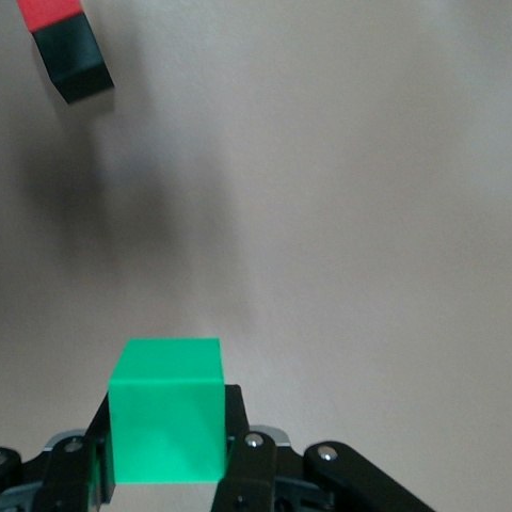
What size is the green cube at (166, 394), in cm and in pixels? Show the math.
True size ≈ 4.8 cm
Edges: (166, 339), (168, 482)
Apparent size = √((168 - 166)² + (482 - 339)²) = 143 px
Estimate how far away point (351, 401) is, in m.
0.277
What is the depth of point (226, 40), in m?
0.286
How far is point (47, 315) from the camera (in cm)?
27.6
